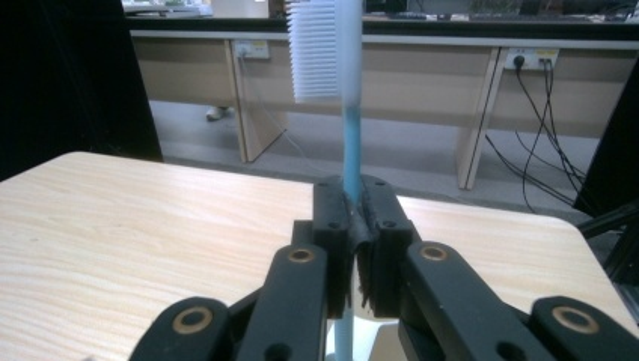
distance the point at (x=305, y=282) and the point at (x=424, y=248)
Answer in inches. About 1.1 in.
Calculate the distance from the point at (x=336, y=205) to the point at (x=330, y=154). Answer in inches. Somewhere around 69.7 in.
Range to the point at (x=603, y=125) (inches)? It's about 48.1 in away.
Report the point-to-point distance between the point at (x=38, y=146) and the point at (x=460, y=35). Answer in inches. 58.4 in
